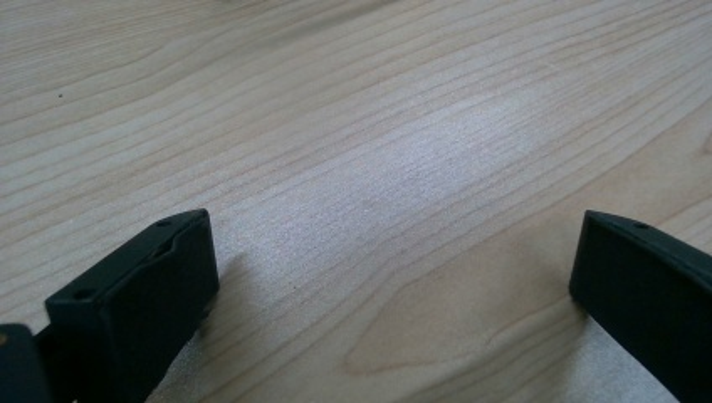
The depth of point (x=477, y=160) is 11.4 centimetres.
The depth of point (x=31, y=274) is 9.7 centimetres.
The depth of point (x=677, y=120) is 12.1 centimetres.
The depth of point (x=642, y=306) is 6.8 centimetres.
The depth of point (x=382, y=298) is 9.5 centimetres.
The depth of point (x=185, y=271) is 7.3 centimetres.
